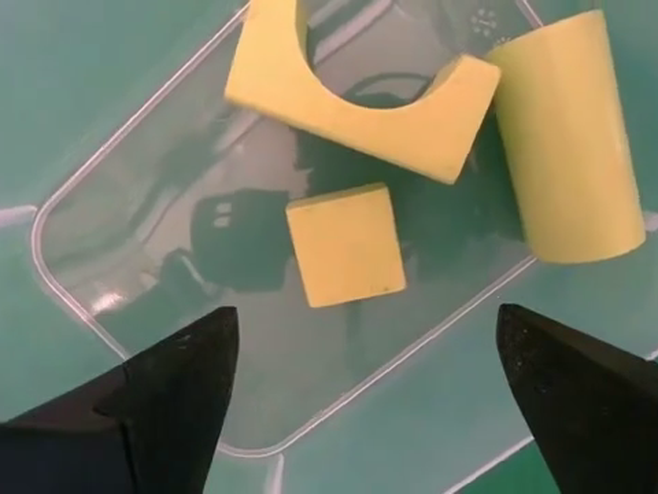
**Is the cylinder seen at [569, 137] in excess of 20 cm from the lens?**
no

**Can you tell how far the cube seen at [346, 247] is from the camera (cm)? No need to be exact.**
About 13 cm from the camera.

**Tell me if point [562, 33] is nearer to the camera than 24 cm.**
yes

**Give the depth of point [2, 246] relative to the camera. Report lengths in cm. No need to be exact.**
I'd say 15 cm.

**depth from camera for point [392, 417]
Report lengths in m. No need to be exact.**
I'd say 0.16 m.

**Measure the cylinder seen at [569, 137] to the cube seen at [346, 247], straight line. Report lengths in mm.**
About 63 mm apart.

